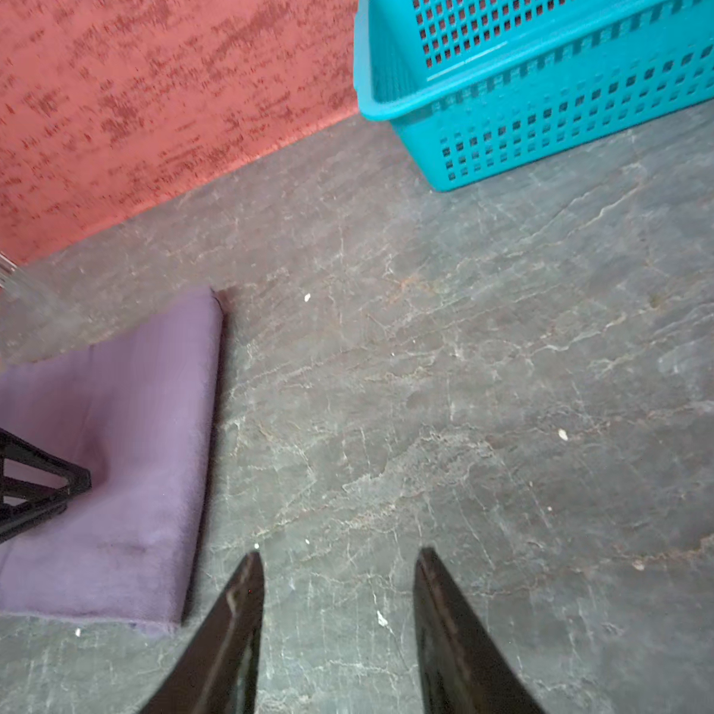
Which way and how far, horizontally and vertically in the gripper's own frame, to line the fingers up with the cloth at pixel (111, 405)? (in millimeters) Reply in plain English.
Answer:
The alignment correction needed for the cloth at pixel (111, 405) in gripper coordinates is 217 millimetres to the left and 130 millimetres down.
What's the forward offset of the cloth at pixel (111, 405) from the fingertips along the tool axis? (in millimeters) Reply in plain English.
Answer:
About 261 millimetres, forward only.
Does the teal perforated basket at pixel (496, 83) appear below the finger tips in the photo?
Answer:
No.
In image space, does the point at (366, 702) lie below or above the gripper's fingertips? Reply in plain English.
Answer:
In the camera image, the point at (366, 702) is below the gripper's fingertips.
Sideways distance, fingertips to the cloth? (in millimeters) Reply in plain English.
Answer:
My estimate is 217 millimetres to the left.
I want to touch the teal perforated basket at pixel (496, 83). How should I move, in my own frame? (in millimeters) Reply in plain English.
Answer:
110 millimetres to the right, 118 millimetres up and 261 millimetres forward to get there.
